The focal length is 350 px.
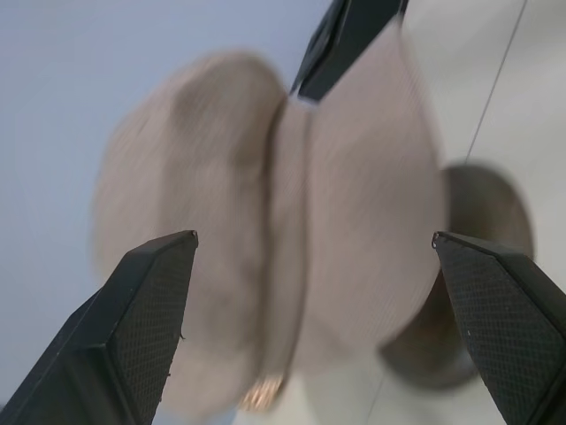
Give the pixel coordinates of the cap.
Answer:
(264, 247)

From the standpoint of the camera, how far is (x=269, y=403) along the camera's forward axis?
53.1 cm

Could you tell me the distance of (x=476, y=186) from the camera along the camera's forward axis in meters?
0.226

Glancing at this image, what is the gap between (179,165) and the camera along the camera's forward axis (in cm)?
15.2

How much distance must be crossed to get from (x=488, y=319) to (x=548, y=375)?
1.8 cm

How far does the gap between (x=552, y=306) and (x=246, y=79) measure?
156 mm

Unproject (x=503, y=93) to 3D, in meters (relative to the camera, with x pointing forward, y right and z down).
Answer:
(0.244, 0.157, -0.087)

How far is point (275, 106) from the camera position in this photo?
0.186 m

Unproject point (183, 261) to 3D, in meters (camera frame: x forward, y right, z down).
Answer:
(0.094, -0.027, 0.013)

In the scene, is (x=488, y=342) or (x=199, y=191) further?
(x=199, y=191)

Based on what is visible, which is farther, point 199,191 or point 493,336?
point 199,191

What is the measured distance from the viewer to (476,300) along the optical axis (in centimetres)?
8.4

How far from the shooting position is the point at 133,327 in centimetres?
6.4

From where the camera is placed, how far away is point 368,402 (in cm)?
29.1

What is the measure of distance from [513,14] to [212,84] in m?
0.247

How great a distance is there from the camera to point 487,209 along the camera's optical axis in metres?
0.208

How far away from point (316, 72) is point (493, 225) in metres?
0.419

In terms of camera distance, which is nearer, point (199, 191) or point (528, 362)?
point (528, 362)
